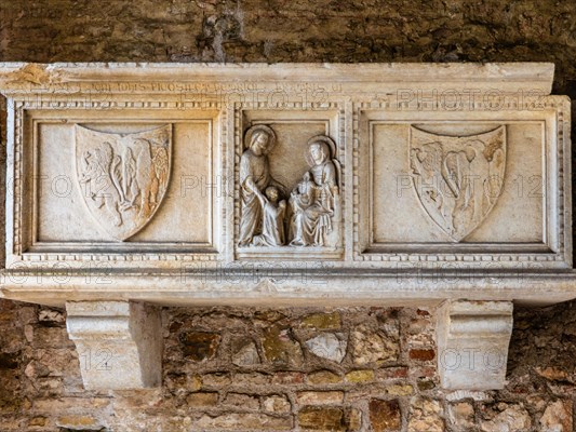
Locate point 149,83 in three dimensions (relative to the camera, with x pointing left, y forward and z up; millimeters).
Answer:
(634, 3356, 607)

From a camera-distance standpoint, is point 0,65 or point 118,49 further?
point 118,49

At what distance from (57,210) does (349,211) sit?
1.35m

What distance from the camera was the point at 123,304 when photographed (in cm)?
338

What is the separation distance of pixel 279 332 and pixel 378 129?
1.18 metres

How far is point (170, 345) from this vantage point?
3.82 metres

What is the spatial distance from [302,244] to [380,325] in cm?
77

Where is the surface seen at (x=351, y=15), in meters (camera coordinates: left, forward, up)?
(-0.34, 3.90, 1.07)

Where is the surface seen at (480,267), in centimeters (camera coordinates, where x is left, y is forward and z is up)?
(-87, 333, -23)

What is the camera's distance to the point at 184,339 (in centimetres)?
382

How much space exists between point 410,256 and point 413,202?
0.83ft

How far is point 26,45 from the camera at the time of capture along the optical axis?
3934mm

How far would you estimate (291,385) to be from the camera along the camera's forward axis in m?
3.78

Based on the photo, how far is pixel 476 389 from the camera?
364 centimetres

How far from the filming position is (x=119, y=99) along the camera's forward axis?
339 cm

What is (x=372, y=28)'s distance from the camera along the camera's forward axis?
12.8ft

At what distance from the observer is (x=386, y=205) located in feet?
11.1

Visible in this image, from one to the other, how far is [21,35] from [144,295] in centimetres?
167

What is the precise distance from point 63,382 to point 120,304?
759 mm
